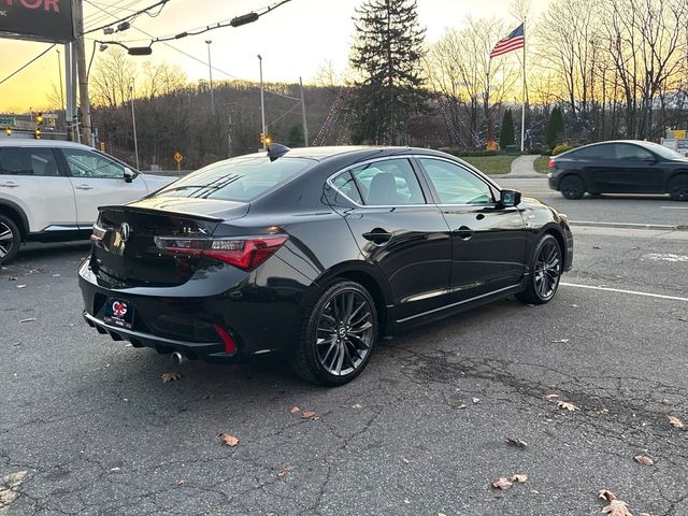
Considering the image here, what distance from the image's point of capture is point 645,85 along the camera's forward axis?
3931 cm

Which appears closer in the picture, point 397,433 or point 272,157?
point 397,433

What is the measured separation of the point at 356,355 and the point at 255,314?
96cm

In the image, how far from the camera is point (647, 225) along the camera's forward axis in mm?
11336

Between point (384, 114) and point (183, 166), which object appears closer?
point (384, 114)

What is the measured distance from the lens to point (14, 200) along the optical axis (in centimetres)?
852

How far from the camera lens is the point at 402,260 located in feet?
14.3

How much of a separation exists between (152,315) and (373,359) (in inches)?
69.4

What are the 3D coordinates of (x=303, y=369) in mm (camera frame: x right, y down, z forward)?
(-262, 722, 3830)

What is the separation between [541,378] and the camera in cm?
415

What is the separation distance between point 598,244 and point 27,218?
8.93 metres

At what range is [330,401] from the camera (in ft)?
12.5

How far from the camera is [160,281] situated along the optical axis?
3.63 meters

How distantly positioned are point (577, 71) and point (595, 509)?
59884mm

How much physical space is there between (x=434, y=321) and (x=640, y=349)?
1633mm

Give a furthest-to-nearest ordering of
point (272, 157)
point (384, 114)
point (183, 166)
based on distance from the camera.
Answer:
point (183, 166), point (384, 114), point (272, 157)

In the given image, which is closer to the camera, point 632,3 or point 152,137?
point 632,3

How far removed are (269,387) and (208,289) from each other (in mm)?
971

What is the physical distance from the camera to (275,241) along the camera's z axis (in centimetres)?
361

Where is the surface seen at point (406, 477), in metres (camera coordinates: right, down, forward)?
(0.31, 1.10, 2.94)

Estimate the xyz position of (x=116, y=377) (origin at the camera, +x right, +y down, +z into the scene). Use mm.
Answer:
(-1648, 869, 4277)

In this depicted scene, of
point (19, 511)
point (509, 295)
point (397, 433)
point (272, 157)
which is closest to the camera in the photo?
point (19, 511)

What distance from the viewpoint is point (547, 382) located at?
409cm
